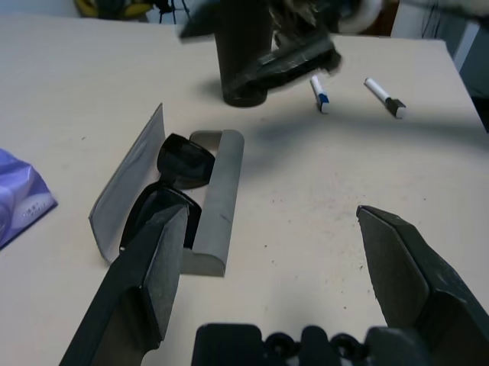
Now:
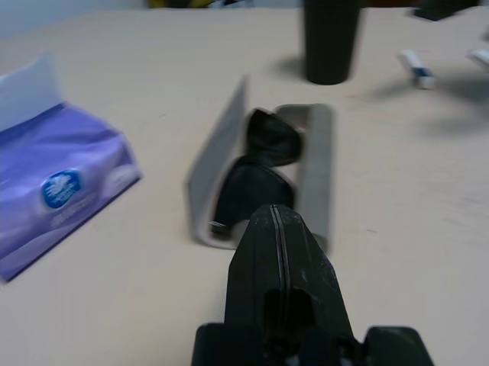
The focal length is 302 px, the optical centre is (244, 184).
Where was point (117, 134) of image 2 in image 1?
[26, 165]
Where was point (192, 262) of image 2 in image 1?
hidden
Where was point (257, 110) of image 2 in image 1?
[172, 136]
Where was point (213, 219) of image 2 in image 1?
[121, 244]
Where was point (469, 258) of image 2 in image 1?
[338, 265]
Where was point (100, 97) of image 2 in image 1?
[16, 117]
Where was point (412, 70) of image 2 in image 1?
[318, 95]
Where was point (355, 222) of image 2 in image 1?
[253, 239]
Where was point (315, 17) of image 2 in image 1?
[227, 48]
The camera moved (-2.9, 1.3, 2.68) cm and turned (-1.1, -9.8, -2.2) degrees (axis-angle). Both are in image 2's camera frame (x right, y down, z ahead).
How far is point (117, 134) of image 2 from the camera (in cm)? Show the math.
Same point in image 1: (26, 165)
Lens distortion: small
Corrected for the turn = (26, 165) rotated by (1.1, 9.8, 2.2) degrees = (97, 155)
Shift in y = 155 − 134 = 21 px
Pixels from centre = 155 − 184 = -29 px
Depth = (focal length × move down − pixels from centre × move ahead) / shift = (302 × 1.3 − (-29) × 2.68) / 21 = (392.6 − (-77.72)) / 21 = 470.32 / 21 = 22.4 cm
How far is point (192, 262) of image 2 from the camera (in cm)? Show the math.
Same point in image 1: hidden, so can't triangulate
Estimated depth ≈ 18.7 cm
